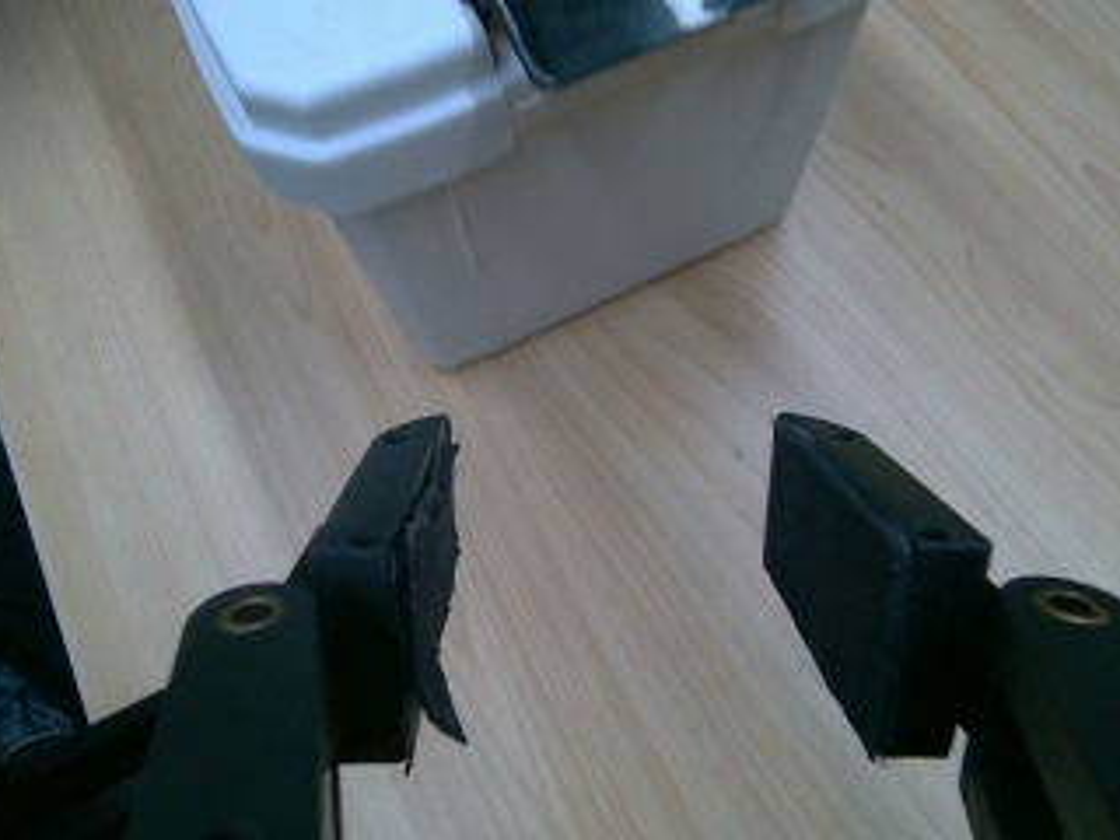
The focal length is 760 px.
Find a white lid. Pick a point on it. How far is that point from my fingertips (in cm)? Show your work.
Where the fingertips would meet: at (608, 463), depth ≈ 11.2 cm
White lid: at (351, 82), depth ≈ 15.0 cm
Forward = object depth - fingertip depth = 15.0 - 11.2 = 3.8 cm
Right of the fingertips ≈ -4.8 cm
Down from the fingertips ≈ -7.3 cm
Distance = √(forward² + right² + down²) = √(3.8² + (-4.8)² + (-7.3)²) = 9.5 cm
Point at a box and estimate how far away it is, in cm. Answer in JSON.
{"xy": [537, 148], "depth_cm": 18.9}
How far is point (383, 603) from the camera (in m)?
0.07
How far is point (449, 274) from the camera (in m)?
0.22
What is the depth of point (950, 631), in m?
0.07
